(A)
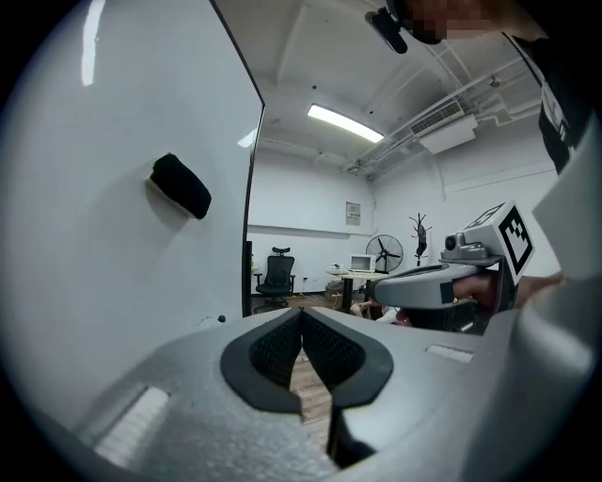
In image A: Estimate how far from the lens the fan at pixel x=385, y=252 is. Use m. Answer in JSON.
{"result_m": 2.72}
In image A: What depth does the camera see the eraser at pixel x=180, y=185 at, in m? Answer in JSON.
{"result_m": 0.17}
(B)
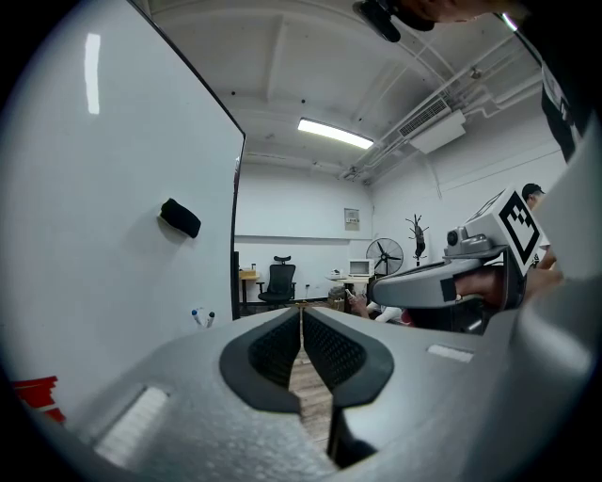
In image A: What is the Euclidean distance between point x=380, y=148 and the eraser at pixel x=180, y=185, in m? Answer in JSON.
{"result_m": 3.47}
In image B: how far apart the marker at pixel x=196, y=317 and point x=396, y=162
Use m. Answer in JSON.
{"result_m": 3.92}
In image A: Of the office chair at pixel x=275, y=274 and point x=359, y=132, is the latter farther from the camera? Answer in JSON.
{"result": false}
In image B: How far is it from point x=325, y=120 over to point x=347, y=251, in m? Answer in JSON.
{"result_m": 2.80}
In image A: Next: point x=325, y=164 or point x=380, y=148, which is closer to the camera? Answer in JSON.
{"result": "point x=380, y=148"}
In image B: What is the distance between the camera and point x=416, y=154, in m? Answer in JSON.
{"result_m": 2.21}
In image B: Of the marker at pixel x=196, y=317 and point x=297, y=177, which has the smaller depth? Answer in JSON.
{"result": "marker at pixel x=196, y=317"}
